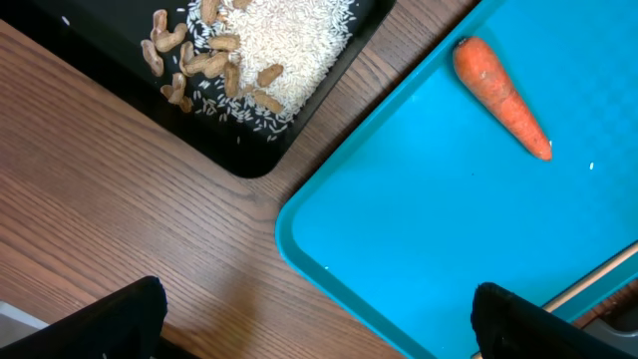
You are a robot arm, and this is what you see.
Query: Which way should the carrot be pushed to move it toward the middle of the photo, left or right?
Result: left
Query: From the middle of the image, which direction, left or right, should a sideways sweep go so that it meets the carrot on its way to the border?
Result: right
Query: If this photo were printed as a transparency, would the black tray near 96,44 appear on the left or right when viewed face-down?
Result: right
